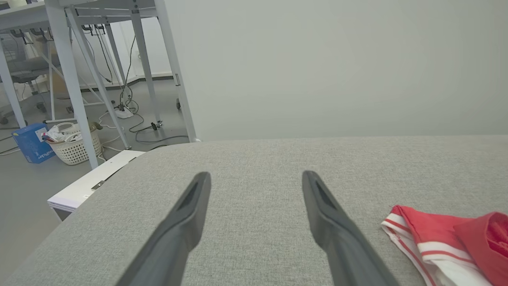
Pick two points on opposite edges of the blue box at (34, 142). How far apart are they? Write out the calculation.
Physical size ~ 22.7 cm
Endpoints: (27, 125), (42, 161)
Apparent size = sqrt((42 - 27)**2 + (161 - 125)**2) = 39 px
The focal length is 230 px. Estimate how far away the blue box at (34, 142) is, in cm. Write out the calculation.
Distance = focal length * physical size / apparent size = 230 * 22.7 / 39 = 133.9 cm
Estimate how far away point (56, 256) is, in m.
0.28
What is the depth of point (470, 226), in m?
0.19
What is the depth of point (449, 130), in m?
0.60
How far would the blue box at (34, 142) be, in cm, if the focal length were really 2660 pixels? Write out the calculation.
Distance = focal length * physical size / apparent size = 2660 * 22.7 / 39 = 1548.3 cm
